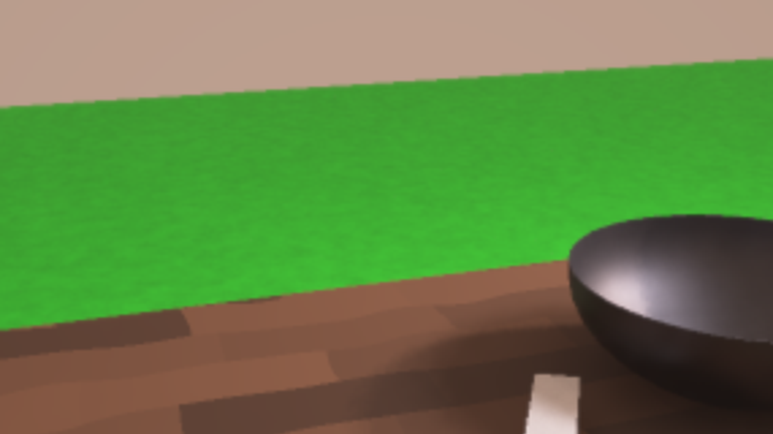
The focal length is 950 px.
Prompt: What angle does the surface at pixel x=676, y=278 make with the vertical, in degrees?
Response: 41

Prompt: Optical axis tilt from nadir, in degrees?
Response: 72

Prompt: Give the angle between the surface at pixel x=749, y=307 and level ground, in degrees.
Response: 37

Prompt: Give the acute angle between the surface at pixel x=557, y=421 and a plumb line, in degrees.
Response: 90

